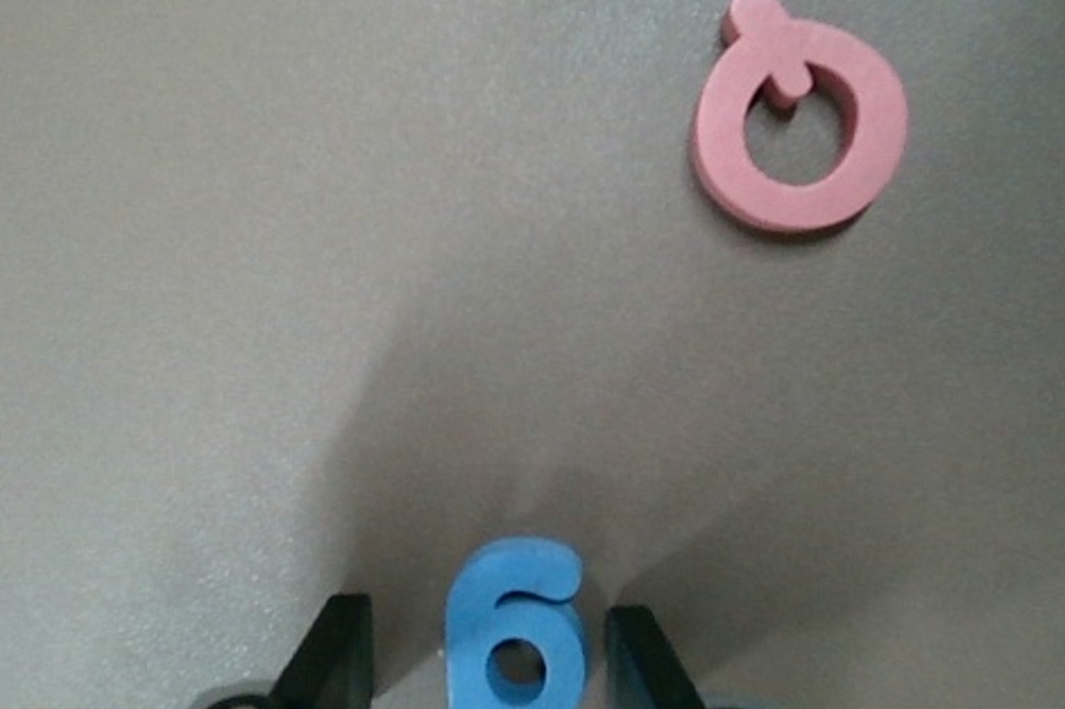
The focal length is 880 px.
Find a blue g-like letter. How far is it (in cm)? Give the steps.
Pixel: (517, 637)
Endpoints: (445, 638), (585, 638)
Span in the image = 585 − 445 = 140 px
True span ≈ 2.4 cm
Distance from the camera = focal length × true span / span in the image = 880 × 2.4 / 140 = 15.1 cm
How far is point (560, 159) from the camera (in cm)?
14.8
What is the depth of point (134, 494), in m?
0.157
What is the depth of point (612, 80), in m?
0.146
